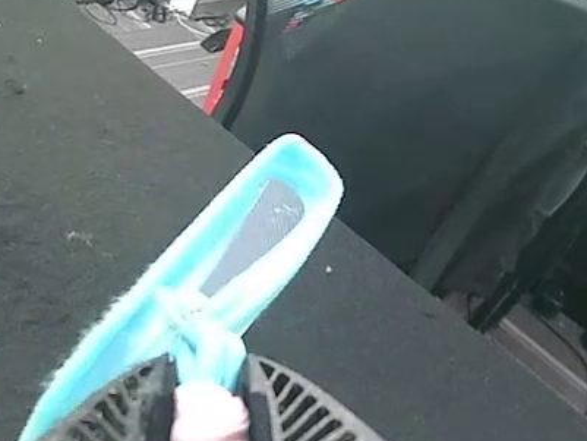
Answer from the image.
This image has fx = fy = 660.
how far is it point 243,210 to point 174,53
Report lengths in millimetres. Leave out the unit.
2113

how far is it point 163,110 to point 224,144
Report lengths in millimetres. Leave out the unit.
64

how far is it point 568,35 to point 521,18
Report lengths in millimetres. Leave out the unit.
51

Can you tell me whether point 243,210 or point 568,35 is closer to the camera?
point 243,210

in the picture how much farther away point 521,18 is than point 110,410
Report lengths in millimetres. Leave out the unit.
599

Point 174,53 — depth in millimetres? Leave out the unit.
2181

